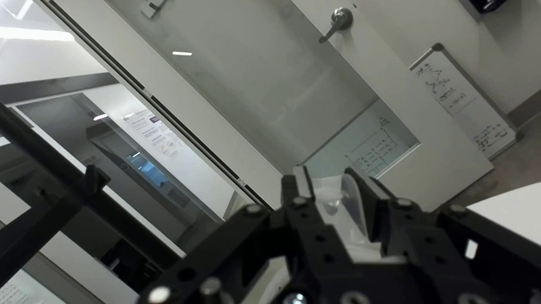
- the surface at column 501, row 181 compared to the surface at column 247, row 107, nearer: surface at column 501, row 181
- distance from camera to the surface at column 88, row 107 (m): 3.33
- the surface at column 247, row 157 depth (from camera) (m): 1.71
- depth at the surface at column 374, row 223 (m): 0.14
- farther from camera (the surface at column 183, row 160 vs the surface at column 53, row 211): surface at column 183, row 160
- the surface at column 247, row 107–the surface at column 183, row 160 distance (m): 1.94
